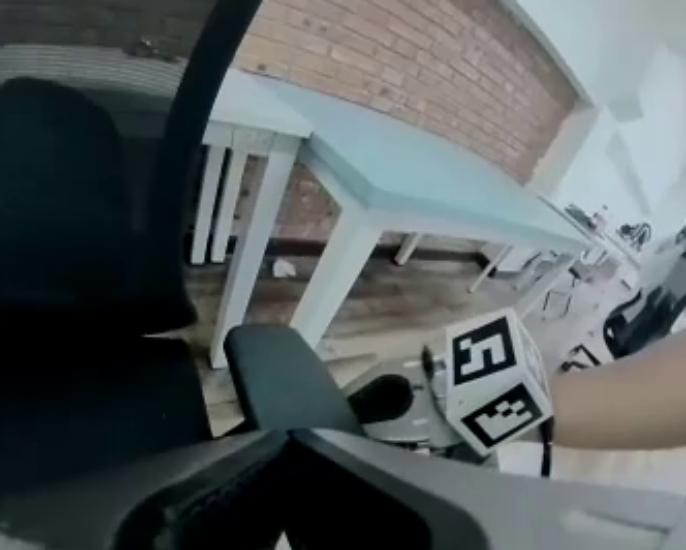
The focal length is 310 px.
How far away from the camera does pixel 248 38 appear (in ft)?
2.556

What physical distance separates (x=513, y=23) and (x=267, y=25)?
3.724ft

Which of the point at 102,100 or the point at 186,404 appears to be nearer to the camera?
the point at 102,100

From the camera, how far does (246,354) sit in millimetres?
242

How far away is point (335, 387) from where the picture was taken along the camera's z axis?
254 millimetres

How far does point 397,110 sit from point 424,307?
3.177 ft

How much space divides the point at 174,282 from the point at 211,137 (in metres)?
0.252

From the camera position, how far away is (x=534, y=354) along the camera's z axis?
23.0 centimetres

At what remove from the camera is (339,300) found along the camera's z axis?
55.4 centimetres

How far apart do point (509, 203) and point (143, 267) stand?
776 mm

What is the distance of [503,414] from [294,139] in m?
0.481

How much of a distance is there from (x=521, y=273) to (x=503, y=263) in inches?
17.05

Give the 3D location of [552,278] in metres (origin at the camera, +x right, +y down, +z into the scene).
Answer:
(0.848, 0.011, 1.188)

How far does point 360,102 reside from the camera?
1.110m

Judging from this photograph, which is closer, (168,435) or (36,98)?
(36,98)

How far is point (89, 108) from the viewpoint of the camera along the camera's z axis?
0.647 feet

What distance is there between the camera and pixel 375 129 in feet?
2.469

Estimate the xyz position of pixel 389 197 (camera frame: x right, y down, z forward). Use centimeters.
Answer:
(6.2, -10.0, 40.6)

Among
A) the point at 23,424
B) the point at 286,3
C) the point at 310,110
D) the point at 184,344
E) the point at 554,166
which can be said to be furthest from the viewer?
the point at 554,166

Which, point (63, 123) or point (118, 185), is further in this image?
point (118, 185)

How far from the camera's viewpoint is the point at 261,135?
0.469m

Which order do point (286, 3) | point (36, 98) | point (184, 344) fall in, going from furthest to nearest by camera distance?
point (286, 3)
point (184, 344)
point (36, 98)

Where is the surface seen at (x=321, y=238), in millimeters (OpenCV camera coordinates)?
(-102, -176, 1511)
